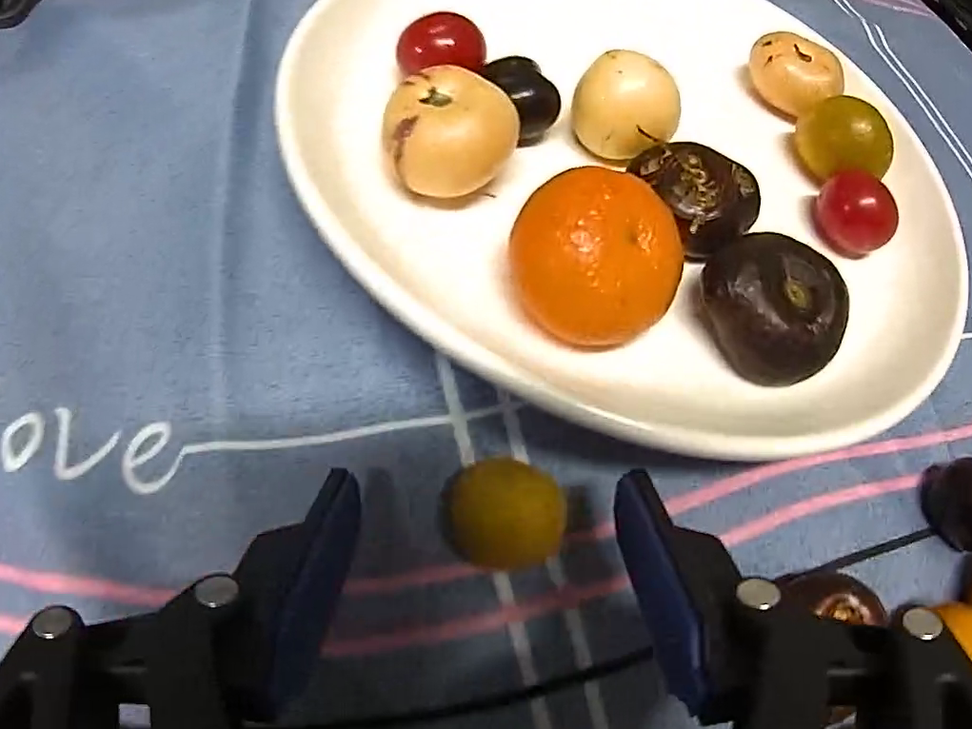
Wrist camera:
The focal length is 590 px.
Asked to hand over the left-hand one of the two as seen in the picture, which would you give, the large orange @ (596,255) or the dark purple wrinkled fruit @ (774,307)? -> the large orange
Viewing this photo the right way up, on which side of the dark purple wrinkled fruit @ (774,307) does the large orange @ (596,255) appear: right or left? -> left
